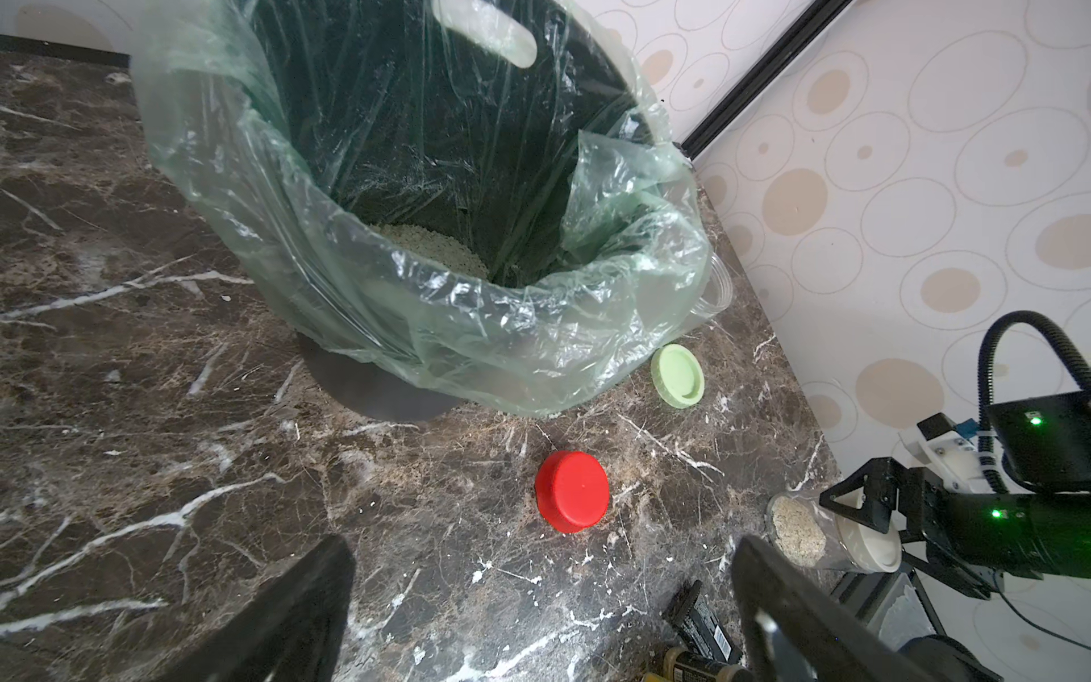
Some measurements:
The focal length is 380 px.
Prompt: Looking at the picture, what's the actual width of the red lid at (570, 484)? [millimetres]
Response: Close to 72 mm.

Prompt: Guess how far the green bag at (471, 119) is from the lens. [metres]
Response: Its depth is about 0.278 m.

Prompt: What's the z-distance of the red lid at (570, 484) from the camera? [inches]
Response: It's roughly 14.2 in from the lens.

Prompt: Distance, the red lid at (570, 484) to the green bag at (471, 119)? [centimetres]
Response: They're about 30.0 cm apart.

